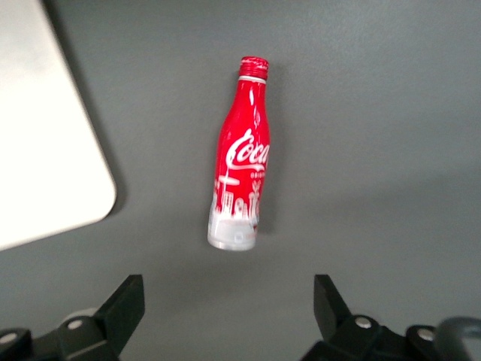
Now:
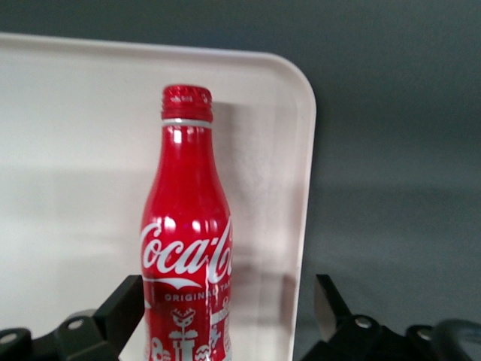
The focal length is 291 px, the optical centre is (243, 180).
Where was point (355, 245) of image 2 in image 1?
[106, 75]
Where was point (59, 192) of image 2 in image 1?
out of view
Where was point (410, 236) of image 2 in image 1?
[136, 54]
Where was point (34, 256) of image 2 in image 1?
out of view
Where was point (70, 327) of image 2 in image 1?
on the gripper
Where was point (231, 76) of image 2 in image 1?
out of view
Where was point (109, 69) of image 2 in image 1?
out of view
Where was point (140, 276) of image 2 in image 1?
on the gripper
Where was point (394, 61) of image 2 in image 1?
out of view
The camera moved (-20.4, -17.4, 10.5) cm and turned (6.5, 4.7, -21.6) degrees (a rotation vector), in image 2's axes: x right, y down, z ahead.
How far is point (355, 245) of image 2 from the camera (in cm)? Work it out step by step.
In image 1: (106, 75)
Lens distortion: small
Corrected for the turn = (106, 75) rotated by (-6.5, -4.7, 21.6) degrees = (126, 61)
Parallax in x = 126 − 355 = -229 px
Pixels from centre = 126 − 243 = -117 px
Depth = (focal length × move right − pixels from centre × move ahead) / parallax = (291 × (-20.4) − (-117) × 10.5) / (-229) = (-5936.4 − (-1228.5)) / (-229) = -4707.9 / (-229) = 20.6 cm
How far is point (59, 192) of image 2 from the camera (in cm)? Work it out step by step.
In image 1: out of view, so can't triangulate
Estimated depth ≈ 19.8 cm
